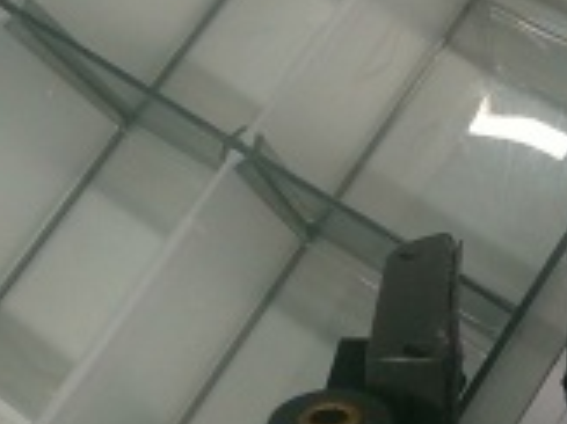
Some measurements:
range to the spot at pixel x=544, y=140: 14.5 cm
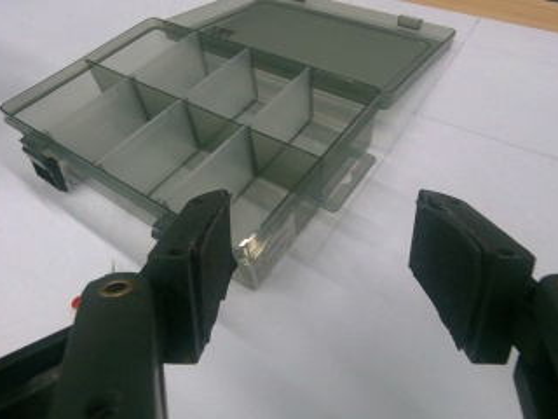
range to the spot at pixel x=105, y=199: 23.7 cm
